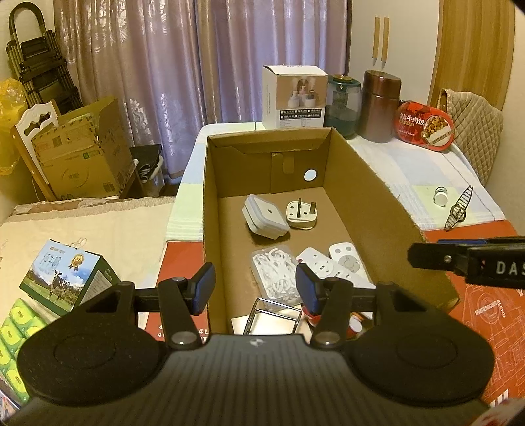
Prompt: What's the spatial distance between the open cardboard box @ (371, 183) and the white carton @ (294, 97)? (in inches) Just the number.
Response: 13.0

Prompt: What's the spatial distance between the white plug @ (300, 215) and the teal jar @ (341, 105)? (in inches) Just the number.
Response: 14.0

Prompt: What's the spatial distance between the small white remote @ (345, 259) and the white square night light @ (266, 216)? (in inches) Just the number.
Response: 5.0

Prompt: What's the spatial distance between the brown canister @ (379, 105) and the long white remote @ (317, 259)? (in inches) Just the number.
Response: 19.1

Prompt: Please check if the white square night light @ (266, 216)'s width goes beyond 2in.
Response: Yep.

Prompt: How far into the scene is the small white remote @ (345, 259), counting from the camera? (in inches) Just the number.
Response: 12.8

